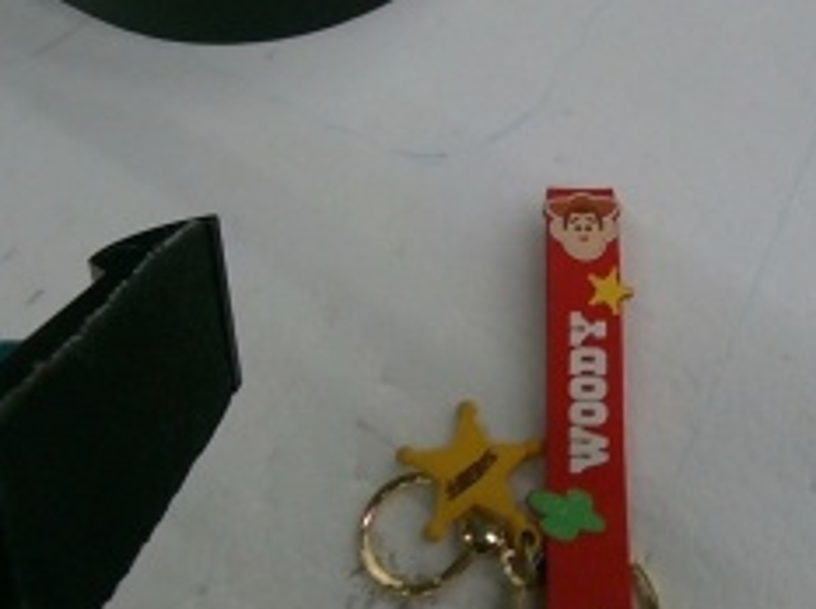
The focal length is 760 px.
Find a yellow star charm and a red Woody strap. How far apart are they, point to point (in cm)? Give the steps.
Yellow star charm: pixel (471, 467), depth ≈ 15.4 cm
Red Woody strap: pixel (579, 505), depth ≈ 14.9 cm
Gap across the image ≈ 2.2 cm
Depth gap = 15.4 − 14.9 = 0.5 cm
Distance = √(gap across the image² + depth gap²) = √(2.2² + 0.5²) = 2.3 cm
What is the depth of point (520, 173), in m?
0.198
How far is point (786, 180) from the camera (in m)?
0.200
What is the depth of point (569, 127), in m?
0.207
